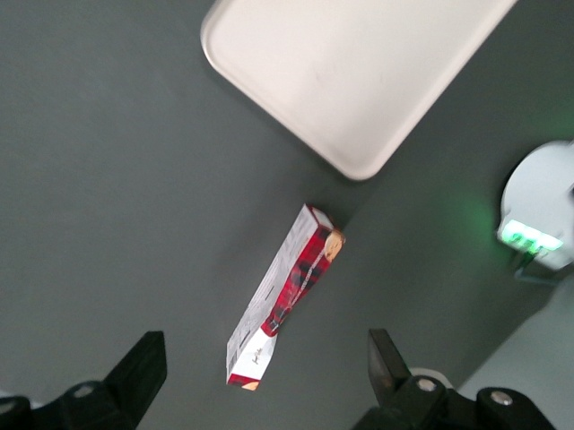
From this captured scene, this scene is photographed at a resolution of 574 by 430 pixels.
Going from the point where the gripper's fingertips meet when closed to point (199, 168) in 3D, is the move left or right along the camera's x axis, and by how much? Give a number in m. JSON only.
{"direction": "left", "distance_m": 0.099}

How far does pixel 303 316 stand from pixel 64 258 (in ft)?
1.11

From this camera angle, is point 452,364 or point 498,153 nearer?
point 498,153

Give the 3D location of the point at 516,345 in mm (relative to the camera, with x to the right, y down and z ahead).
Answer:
(426, 237, 650)

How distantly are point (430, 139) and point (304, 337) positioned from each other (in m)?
0.35

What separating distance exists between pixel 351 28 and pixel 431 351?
54.1 cm

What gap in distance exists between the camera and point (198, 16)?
1.222 ft

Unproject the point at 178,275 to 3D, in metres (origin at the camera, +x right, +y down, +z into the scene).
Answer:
(-0.151, 0.076, 0.473)

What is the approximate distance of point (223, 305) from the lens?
0.50m

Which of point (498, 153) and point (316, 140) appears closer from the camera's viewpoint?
point (316, 140)

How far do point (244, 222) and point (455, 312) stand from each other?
1.321ft

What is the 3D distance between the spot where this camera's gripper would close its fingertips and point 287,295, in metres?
0.25

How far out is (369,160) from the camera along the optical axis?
46.8 cm

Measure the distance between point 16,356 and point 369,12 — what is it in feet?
2.06

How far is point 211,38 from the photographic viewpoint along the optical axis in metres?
0.38

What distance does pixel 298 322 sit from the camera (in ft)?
1.78

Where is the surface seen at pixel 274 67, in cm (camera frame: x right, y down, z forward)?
(-1.7, -17.7, 40.3)

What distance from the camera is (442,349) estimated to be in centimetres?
62.5

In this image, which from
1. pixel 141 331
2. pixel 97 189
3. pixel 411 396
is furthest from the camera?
pixel 141 331

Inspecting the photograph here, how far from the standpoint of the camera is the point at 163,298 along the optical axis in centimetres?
48.0

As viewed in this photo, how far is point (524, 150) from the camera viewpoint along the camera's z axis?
51.0 centimetres

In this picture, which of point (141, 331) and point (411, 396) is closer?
point (411, 396)

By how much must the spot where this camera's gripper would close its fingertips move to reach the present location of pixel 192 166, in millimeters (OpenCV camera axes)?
(-107, -118, 263)

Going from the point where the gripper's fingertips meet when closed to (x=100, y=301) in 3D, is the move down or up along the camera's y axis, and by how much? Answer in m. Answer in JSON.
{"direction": "down", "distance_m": 0.057}

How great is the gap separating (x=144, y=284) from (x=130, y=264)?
0.03 metres

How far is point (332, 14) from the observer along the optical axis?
39.8cm

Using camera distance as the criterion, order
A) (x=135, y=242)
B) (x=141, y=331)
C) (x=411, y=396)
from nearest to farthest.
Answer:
(x=411, y=396), (x=135, y=242), (x=141, y=331)
